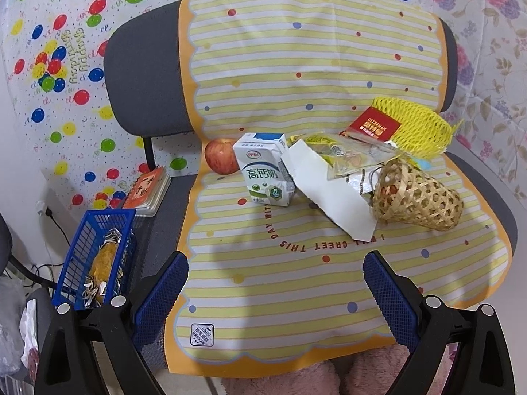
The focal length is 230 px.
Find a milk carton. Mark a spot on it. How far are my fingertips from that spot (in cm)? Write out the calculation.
Where the fingertips would meet: at (273, 250), depth ≈ 13.1 cm
Milk carton: at (265, 173), depth ≈ 31.9 cm
Ahead = object depth - fingertip depth = 31.9 - 13.1 = 18.8 cm
Right of the fingertips ≈ -1.2 cm
Down from the fingertips ≈ -6.2 cm
Straight-line distance = √(ahead² + right² + down²) = √(18.8² + (-1.2)² + (-6.2)²) = 19.8 cm
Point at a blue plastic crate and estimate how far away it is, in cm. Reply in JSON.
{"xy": [90, 255], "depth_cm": 26.0}
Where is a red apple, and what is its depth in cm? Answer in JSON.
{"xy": [220, 155], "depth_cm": 40.7}
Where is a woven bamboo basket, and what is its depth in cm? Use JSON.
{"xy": [418, 198], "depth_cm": 25.0}
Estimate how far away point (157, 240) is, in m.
0.321
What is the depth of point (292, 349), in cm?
20.3
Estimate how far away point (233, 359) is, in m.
0.197
